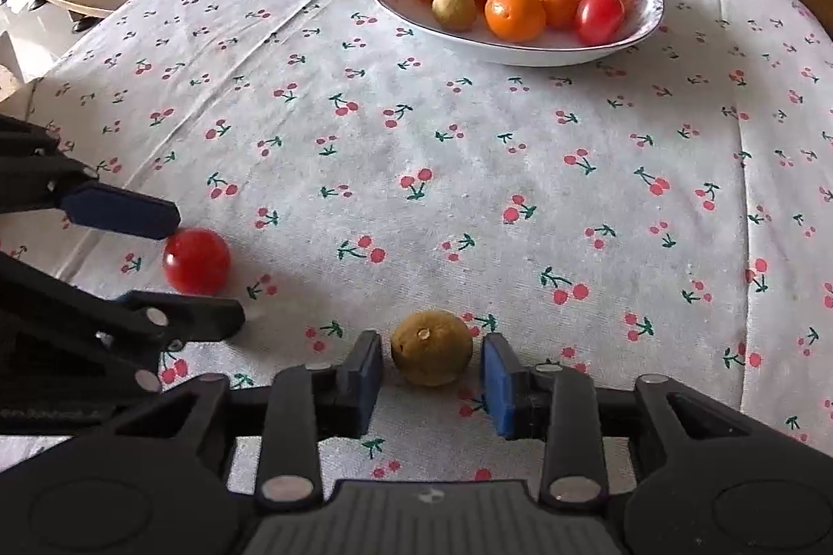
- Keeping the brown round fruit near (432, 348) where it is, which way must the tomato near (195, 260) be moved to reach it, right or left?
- right
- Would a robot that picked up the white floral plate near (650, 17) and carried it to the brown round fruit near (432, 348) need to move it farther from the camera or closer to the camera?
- closer
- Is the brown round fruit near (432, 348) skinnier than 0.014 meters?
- no
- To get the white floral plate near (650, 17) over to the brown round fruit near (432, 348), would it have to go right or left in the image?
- left
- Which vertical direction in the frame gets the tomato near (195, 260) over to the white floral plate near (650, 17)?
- up
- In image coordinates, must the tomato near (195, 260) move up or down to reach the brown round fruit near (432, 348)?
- down
